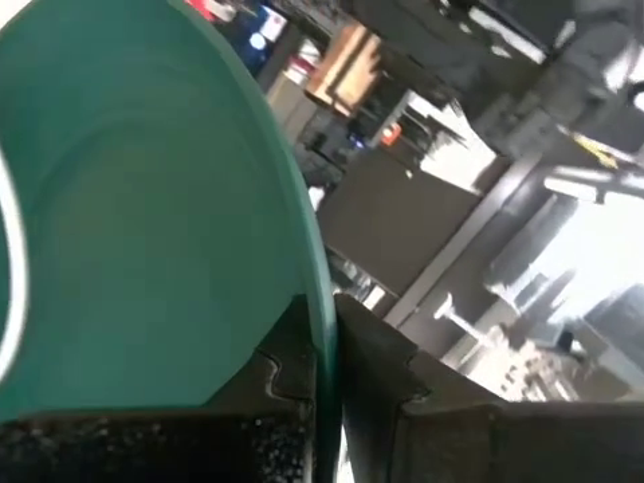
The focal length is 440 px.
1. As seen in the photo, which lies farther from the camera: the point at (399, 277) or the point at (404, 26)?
the point at (399, 277)
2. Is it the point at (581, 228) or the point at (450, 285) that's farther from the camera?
the point at (450, 285)
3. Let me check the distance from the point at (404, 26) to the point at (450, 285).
roughly 4.01 m
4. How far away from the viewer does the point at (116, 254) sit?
roughly 0.15 m
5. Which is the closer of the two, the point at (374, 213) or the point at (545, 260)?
the point at (545, 260)
